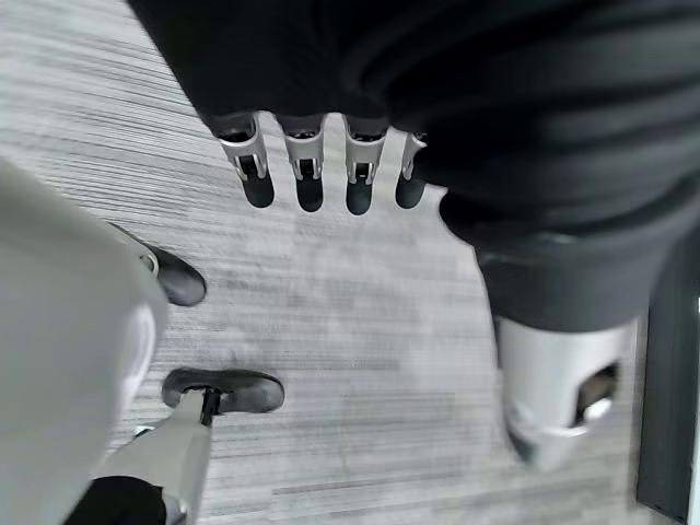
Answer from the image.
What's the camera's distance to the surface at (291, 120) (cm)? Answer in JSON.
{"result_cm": 11.9}
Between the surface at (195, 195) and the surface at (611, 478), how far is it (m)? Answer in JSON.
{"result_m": 1.146}
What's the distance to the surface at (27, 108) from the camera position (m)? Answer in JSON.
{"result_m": 0.509}
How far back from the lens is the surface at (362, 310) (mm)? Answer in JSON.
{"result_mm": 653}
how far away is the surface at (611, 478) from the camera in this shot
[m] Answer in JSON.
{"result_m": 0.846}
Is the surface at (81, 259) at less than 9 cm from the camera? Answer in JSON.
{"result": false}
